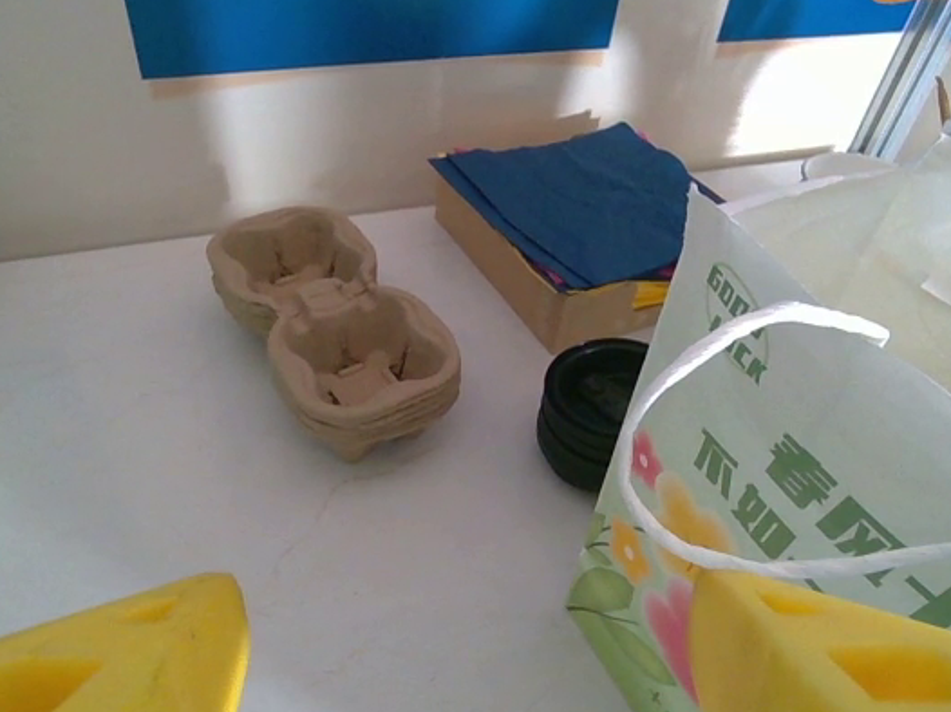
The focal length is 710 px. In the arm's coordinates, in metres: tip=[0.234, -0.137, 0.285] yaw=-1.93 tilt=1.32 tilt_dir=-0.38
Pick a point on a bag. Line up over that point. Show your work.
Bag: pixel (852, 454)
Going straight down, the gripper lands: below the image
Offset right in the image: about 0.102 m
Offset up in the image: about 0.069 m
Image right, in the arm's axes = (cos(yaw), sin(yaw)) = (cos(-1.93), sin(-1.93)) = (-0.352, -0.936)
Image up, in the arm's axes = (-sin(yaw), cos(yaw)) = (0.936, -0.352)
Move = offset right * image right + offset up * image up = 0.102 * (-0.352, -0.936) + 0.069 * (0.936, -0.352) = (0.029, -0.120) m
Goal = tip + move = (0.234, -0.137) + (0.029, -0.120) = (0.263, -0.257) m
Length of the move = sqrt(0.029^2 + (-0.120)^2) = 0.123 m
Lined up to begin with (within 0.02 m)? 0.123 >= 0.02, so no
